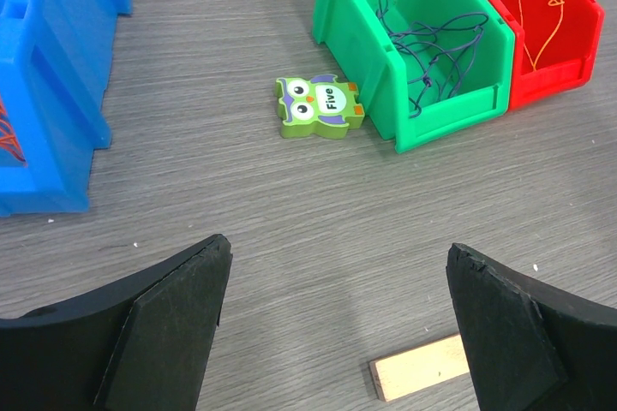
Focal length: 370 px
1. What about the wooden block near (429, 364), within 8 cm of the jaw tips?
No
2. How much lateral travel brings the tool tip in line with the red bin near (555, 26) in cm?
Right by 22.4 cm
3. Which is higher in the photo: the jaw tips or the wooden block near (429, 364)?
The jaw tips
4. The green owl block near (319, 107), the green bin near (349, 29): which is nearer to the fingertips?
The green owl block
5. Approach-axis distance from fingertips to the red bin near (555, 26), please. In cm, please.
Roughly 30.8 cm
